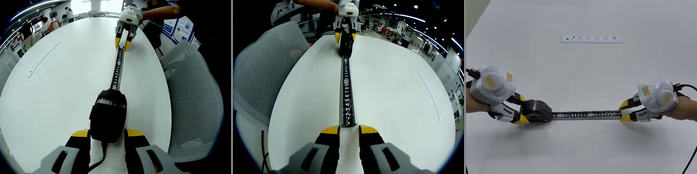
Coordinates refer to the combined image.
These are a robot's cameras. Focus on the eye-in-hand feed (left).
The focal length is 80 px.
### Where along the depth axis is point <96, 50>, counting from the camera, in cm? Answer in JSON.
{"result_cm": 28.5}

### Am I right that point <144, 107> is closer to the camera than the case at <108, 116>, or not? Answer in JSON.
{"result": false}

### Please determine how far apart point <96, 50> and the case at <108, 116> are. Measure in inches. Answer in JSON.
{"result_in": 11.4}

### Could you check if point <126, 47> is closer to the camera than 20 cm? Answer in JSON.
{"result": false}

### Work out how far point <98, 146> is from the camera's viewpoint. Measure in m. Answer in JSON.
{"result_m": 0.136}

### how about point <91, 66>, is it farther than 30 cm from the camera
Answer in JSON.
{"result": false}

